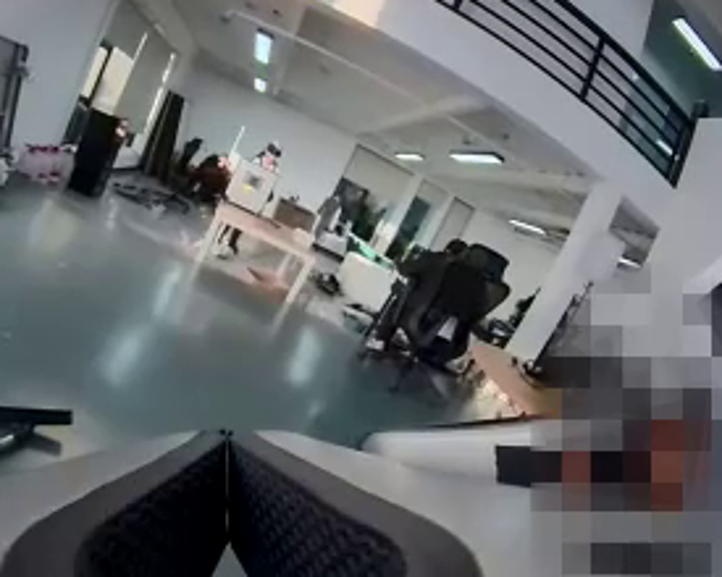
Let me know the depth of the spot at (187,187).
5.1 m, roughly.
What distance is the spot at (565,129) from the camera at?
About 3.4 m from the camera.
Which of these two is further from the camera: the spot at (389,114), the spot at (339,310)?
My answer is the spot at (389,114).
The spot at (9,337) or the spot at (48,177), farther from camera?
That would be the spot at (48,177).
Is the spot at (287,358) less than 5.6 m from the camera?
yep
